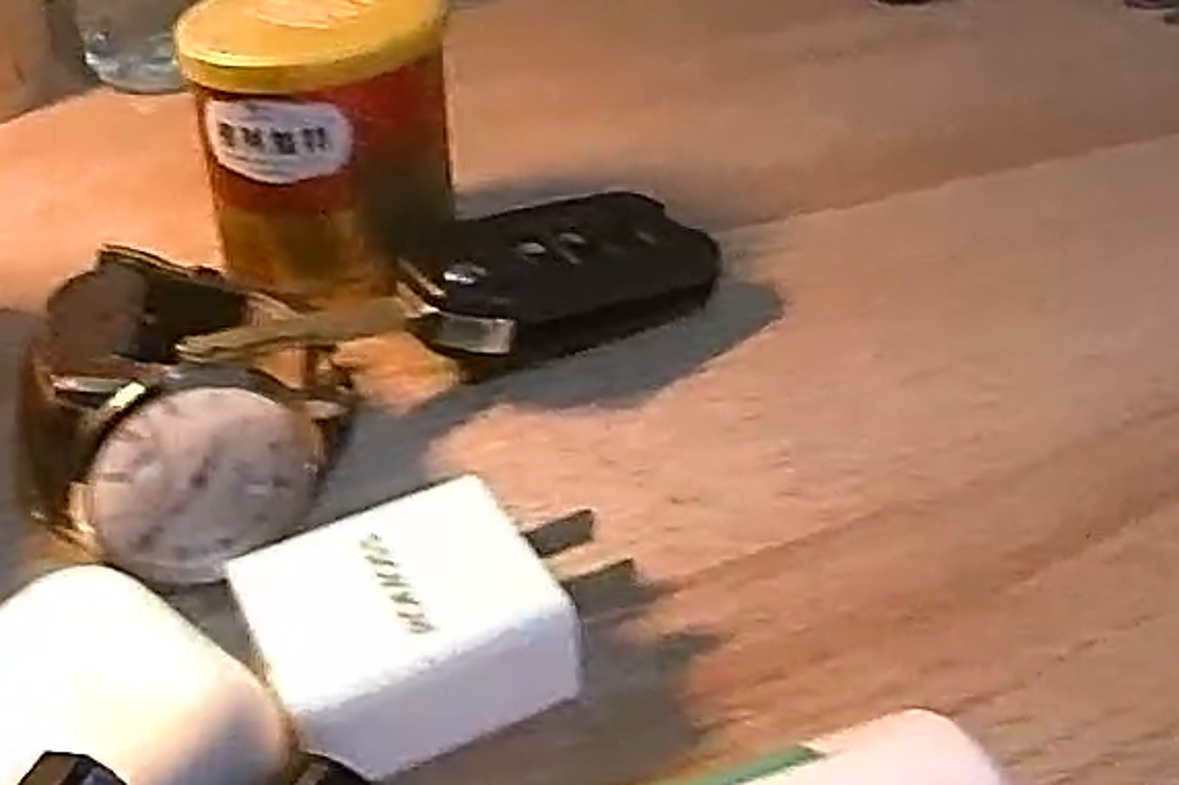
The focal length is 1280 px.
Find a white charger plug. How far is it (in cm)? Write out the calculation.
Position in the image: (409, 629)
Edges: (273, 685), (552, 572)
Span in pixels = sqrt((552 - 273)^2 + (685 - 572)^2) = 301 px
Physical span ≈ 4.2 cm
Distance = focal length * physical span / span in pixels = 1280 * 4.2 / 301 = 17.9 cm
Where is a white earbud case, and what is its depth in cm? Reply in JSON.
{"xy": [99, 701], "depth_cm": 15.5}
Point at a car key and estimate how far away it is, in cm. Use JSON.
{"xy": [563, 268], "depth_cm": 24.5}
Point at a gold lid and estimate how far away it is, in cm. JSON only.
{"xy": [312, 27], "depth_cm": 23.9}
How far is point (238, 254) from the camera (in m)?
0.260
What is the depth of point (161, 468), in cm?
18.4
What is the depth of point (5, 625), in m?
0.166
